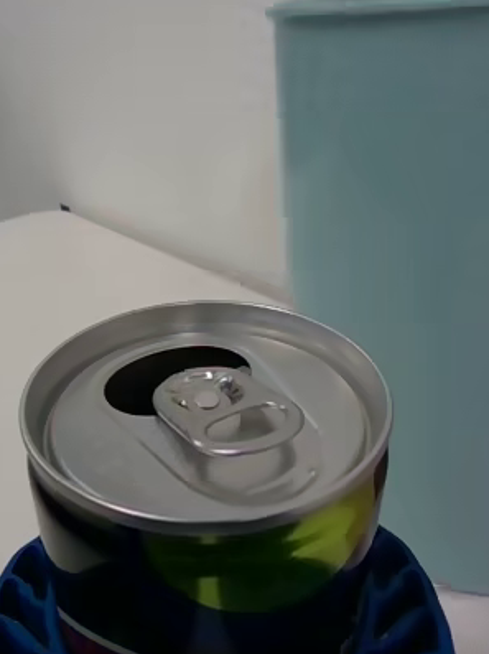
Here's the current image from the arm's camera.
In this picture, how far from the camera is the point at (244, 277)? -> Somewhere near 56.8 cm.
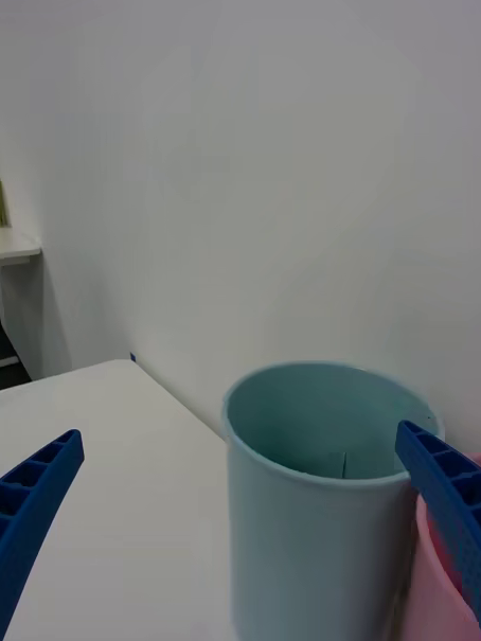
In this picture, how far from the camera is the point at (41, 428)? -> Somewhere near 66.0 cm.
